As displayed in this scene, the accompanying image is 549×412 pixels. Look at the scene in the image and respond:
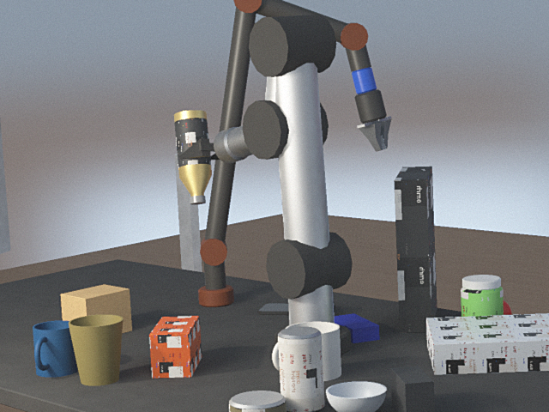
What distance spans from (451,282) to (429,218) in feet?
12.830

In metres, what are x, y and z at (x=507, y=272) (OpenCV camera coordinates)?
(1.127, 0.322, 6.552)

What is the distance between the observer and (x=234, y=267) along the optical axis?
7.042 meters

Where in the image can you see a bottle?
(192, 166)

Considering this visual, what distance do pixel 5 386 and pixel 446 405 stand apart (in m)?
0.751

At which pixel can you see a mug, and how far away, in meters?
(54, 349), 2.321 meters

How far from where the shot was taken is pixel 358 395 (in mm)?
2066

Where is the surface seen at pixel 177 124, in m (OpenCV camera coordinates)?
(-0.185, -0.156, 2.600)

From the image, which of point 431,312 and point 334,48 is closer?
point 334,48

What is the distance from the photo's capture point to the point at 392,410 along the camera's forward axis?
2.037 m

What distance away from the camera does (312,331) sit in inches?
80.46

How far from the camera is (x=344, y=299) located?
9.282 ft

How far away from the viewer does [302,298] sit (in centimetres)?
236.9

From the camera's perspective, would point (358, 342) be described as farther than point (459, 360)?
Yes

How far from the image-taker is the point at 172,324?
234.5cm

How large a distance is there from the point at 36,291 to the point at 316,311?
36.84 inches

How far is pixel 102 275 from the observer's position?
321.9cm

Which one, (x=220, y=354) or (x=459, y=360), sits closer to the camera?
(x=459, y=360)

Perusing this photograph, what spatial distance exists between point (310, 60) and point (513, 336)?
578 mm
